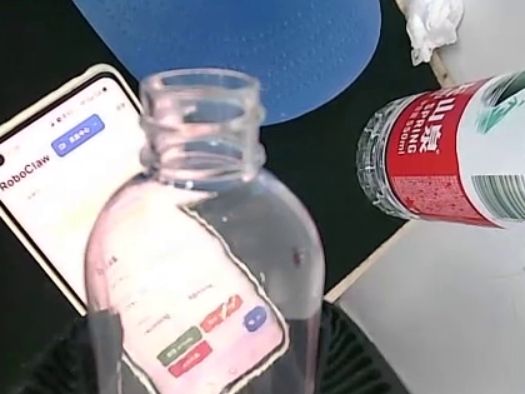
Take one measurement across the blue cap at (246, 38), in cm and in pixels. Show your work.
Real size ≈ 12.6 cm
Edge pixels: (100, 38), (379, 38)
Apparent size = 379 - 100 = 279 px
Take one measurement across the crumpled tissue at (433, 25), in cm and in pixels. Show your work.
Real size ≈ 2.6 cm
Edge pixels: (406, 25), (459, 25)
Apparent size = 459 - 406 = 53 px
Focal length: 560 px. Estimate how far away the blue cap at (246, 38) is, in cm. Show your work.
Depth = focal length * real size / apparent size = 560 * 12.6 / 279 = 25.3 cm
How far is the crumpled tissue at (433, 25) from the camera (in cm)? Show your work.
Depth = focal length * real size / apparent size = 560 * 2.6 / 53 = 27.5 cm
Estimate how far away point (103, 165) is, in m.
0.247
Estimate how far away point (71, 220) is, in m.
0.246
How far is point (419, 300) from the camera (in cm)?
37.8
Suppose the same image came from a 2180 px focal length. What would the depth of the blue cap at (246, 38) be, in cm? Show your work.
Depth = focal length * real size / apparent size = 2180 * 12.6 / 279 = 98.5 cm
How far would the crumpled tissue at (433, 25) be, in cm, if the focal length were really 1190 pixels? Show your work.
Depth = focal length * real size / apparent size = 1190 * 2.6 / 53 = 58.4 cm
